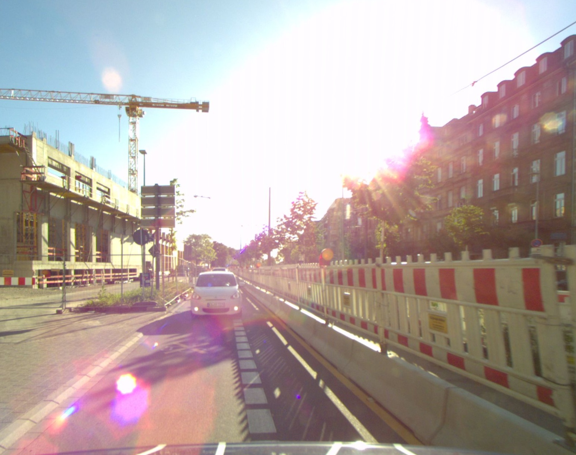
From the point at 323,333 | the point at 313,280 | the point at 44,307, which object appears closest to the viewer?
the point at 323,333

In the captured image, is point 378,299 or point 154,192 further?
point 154,192

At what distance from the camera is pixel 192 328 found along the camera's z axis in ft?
30.2

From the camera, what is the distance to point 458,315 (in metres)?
2.84

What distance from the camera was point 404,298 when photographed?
358cm

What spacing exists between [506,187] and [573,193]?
712 cm

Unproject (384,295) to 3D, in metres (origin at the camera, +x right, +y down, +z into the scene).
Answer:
(1.01, 0.77, 4.00)

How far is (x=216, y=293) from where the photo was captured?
34.2ft

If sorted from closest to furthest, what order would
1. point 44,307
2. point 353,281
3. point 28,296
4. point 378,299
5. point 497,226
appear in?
point 378,299, point 353,281, point 44,307, point 28,296, point 497,226

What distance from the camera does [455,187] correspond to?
4946 cm

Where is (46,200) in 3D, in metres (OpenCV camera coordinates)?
(-18.56, -2.24, 23.62)

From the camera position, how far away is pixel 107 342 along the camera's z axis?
6.84m

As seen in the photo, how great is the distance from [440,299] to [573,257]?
37.8 m

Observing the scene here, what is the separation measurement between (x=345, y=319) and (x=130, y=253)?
134ft

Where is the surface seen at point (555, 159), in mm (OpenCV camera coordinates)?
(23044, -5673, 36803)

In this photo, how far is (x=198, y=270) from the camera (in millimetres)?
33049

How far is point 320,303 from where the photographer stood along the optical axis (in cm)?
652

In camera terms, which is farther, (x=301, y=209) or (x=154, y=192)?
(x=301, y=209)

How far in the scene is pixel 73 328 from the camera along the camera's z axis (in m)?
8.19

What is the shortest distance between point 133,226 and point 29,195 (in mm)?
19549

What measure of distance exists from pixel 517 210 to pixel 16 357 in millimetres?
44722

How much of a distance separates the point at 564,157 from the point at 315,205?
2702 cm
